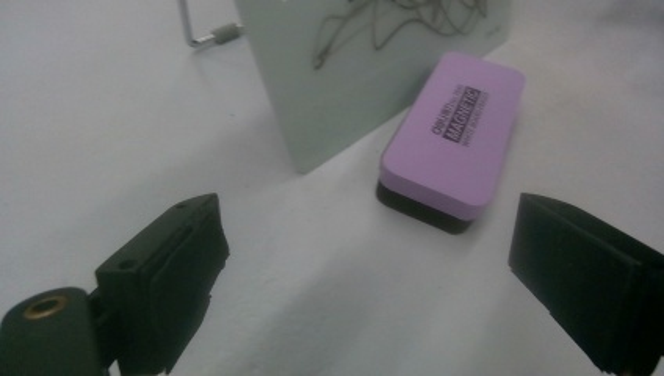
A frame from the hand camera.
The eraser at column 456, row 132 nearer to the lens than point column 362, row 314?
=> No.
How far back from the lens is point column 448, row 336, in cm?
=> About 13.9 cm.
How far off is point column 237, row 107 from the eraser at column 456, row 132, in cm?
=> About 13.4 cm.
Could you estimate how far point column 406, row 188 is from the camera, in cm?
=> About 15.6 cm.
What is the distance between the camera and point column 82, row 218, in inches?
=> About 6.6 in.
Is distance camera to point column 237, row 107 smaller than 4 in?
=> No.
